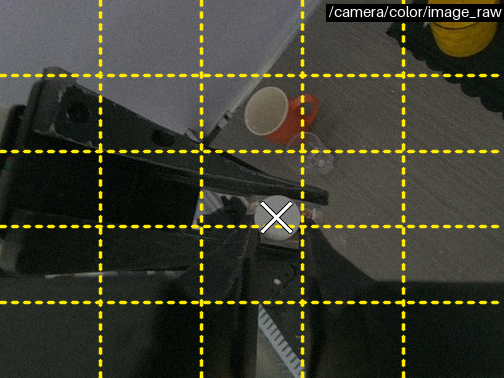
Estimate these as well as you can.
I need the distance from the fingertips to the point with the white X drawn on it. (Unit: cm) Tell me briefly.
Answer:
2.3 cm, roughly.
